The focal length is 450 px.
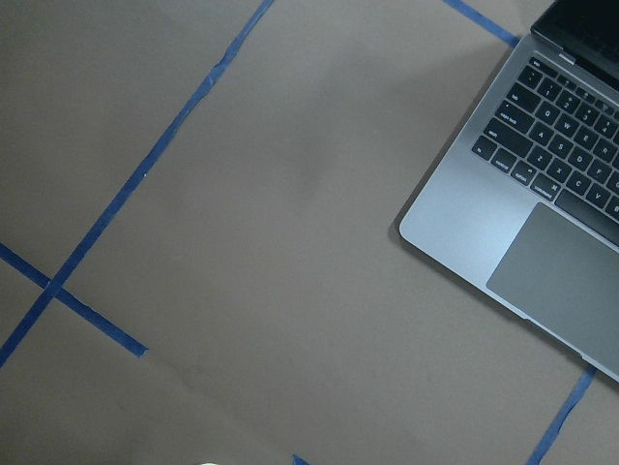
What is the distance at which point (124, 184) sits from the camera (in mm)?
374

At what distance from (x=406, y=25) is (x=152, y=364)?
1.171ft

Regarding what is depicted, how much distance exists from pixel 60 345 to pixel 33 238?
9.0 centimetres

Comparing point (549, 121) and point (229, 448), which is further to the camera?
point (549, 121)

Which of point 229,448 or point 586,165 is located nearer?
point 229,448

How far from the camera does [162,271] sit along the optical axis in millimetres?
367

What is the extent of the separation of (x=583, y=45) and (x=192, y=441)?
1.522ft

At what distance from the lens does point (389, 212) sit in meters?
0.376

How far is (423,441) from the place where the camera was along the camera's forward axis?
1.174 feet

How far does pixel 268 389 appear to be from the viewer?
35.9 centimetres

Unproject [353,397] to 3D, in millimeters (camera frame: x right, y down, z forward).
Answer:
(35, 130, 360)

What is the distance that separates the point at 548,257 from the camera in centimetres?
37.1

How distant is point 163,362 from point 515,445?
0.289m

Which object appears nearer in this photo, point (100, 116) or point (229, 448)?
point (229, 448)

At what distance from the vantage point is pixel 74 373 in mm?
358

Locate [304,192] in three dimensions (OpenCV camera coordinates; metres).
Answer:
(-0.005, -0.036, 0.376)

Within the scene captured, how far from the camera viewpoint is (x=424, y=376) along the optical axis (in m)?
0.363

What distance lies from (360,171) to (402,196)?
0.041m

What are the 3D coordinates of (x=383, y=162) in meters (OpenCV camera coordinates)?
(0.062, -0.062, 0.380)

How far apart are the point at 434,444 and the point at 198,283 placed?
229 millimetres

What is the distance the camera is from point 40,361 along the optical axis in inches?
14.09
